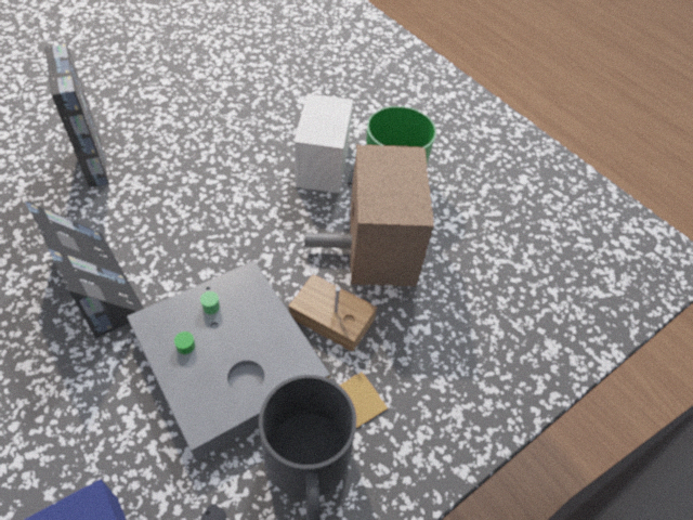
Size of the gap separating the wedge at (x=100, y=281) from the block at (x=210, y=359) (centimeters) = 1.1
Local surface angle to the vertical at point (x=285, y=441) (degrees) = 90
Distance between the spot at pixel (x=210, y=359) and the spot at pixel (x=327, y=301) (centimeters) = 13.8
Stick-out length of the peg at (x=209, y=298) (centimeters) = 1.6
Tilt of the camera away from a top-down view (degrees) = 37
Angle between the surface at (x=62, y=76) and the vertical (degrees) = 90
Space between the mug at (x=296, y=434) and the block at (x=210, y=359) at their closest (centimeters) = 0.7
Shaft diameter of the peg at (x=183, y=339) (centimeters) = 1.9
